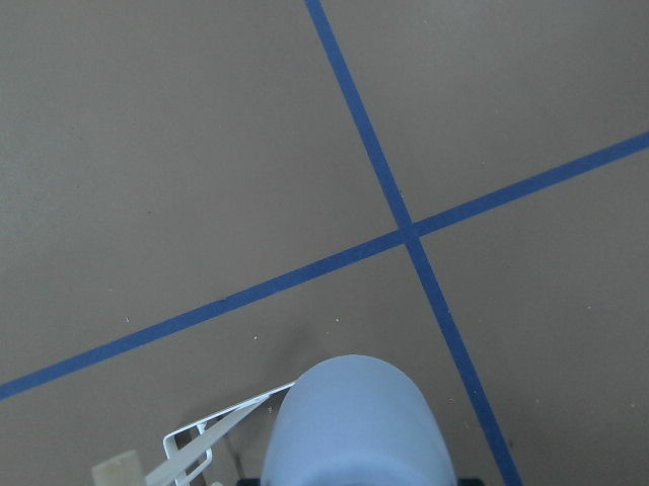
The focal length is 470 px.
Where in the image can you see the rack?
(203, 444)

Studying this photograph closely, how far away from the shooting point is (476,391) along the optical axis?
28.8cm

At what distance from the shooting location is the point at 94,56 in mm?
343

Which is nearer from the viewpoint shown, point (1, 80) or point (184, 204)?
point (184, 204)

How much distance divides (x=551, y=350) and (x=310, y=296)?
15.1 centimetres

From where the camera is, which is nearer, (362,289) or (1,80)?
(362,289)

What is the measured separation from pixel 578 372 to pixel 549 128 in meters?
0.15

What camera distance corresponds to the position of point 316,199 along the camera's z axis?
1.023ft

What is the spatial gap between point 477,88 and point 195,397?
0.27 metres

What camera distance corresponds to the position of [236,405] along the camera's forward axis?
30.0 cm

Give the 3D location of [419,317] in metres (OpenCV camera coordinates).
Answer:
(0.060, 0.046, 0.297)

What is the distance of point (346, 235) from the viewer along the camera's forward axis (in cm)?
30.7

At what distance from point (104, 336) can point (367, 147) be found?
21.9 centimetres

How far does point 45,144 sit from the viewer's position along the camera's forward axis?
13.42 inches

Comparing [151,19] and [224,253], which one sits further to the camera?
[151,19]

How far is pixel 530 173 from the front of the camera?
0.977 ft

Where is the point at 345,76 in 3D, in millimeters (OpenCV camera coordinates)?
(14, -114, 318)

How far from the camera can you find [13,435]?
1.054 ft
